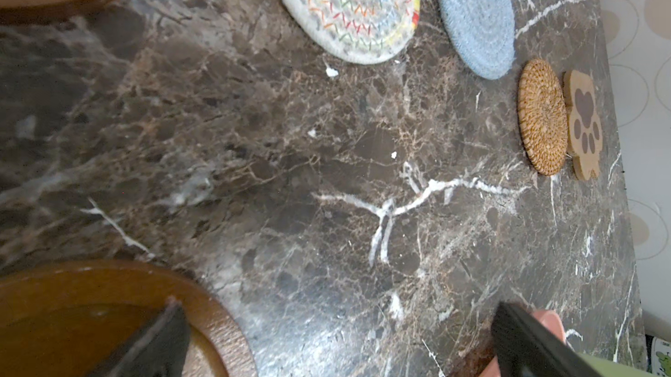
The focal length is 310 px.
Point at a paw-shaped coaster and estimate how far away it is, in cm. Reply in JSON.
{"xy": [586, 135], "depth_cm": 36.7}
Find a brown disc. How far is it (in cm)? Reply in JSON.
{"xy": [540, 96], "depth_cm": 29.7}
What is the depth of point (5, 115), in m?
0.085
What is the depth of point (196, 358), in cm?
10.0
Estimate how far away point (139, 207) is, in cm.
10.1
